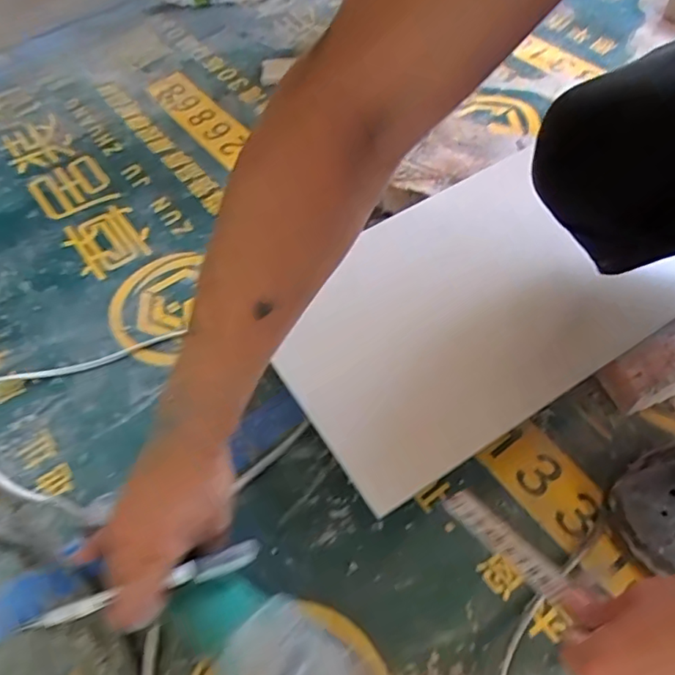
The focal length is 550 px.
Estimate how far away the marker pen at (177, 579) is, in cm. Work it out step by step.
Edge pixels: (24, 628), (259, 549)
Actual span across the line of sight ~ 17.4 cm
Span in pixels = sqrt((259 - 24)**2 + (628 - 549)**2) = 248 px
Depth = focal length * actual span / span in pixels = 550 * 17.4 / 248 = 38.6 cm
